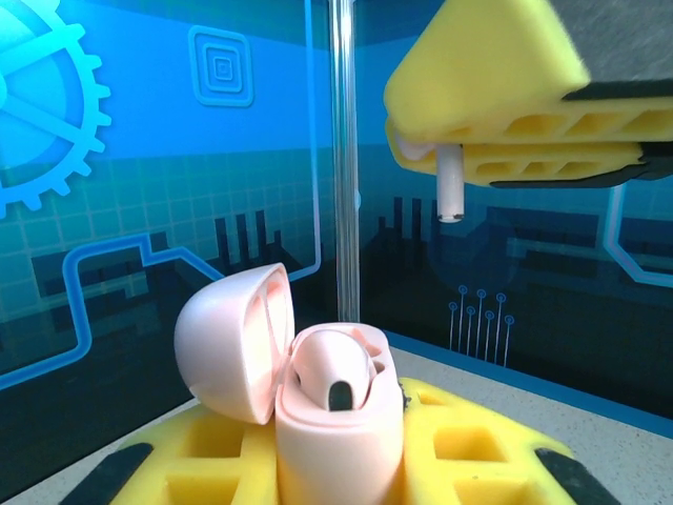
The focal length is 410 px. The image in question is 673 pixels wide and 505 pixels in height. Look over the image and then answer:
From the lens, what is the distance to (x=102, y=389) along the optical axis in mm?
579

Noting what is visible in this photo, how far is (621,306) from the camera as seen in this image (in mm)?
625

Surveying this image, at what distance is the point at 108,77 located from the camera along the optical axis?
1.751ft

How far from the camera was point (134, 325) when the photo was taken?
604 mm

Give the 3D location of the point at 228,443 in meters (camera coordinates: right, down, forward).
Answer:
(-0.019, 0.033, 0.070)

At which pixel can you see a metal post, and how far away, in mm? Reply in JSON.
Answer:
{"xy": [345, 158], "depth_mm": 874}

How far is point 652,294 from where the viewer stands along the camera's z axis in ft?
1.955

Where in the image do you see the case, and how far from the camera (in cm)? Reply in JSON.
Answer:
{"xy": [339, 431], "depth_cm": 5.8}

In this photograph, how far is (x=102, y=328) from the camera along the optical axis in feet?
1.868

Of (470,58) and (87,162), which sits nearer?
(470,58)

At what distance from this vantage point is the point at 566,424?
1.968ft

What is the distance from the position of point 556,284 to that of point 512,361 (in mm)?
174

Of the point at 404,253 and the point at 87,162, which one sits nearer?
the point at 87,162

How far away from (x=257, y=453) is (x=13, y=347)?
1.906ft

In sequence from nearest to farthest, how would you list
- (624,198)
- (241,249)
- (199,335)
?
1. (199,335)
2. (624,198)
3. (241,249)

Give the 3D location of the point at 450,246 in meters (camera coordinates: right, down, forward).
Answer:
(0.220, -0.010, 0.791)

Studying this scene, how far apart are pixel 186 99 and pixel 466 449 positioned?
66.0 cm

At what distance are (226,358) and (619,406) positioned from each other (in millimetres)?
786

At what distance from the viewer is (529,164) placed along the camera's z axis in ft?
0.365
